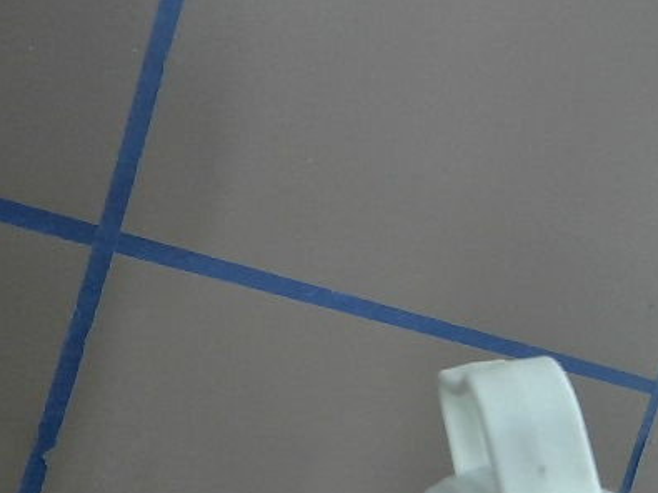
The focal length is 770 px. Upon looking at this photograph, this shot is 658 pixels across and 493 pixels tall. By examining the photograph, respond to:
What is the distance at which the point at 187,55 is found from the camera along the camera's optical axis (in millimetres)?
353

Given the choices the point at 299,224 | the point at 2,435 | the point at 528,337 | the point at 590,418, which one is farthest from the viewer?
the point at 590,418

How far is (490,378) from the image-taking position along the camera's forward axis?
0.513 feet

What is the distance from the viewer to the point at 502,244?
0.45 metres

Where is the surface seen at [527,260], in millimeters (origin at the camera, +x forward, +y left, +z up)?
(463, -118, -9)

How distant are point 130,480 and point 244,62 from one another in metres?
0.21

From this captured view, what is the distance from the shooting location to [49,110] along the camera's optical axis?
0.33m

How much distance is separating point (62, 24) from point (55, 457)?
19.1cm

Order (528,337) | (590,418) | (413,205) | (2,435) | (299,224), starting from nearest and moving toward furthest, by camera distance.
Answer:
(2,435) < (299,224) < (413,205) < (528,337) < (590,418)

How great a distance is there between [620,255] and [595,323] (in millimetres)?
46

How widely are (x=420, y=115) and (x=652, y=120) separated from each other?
0.573 ft

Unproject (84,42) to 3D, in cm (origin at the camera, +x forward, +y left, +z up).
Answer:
(33.2, 10.4, 8.7)

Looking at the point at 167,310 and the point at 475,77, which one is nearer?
the point at 167,310

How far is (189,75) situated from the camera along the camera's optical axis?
35.5 cm

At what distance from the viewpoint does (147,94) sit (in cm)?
34.7

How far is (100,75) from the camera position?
0.34m

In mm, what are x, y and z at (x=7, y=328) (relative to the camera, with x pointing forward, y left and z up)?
(332, 139, -36)

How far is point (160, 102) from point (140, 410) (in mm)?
144

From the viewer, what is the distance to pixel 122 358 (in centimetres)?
35.7

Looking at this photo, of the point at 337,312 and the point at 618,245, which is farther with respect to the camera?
the point at 618,245

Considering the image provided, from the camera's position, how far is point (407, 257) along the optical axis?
42.3 centimetres

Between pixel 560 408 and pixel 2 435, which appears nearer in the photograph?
pixel 560 408

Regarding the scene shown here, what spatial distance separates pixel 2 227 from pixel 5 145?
34 millimetres
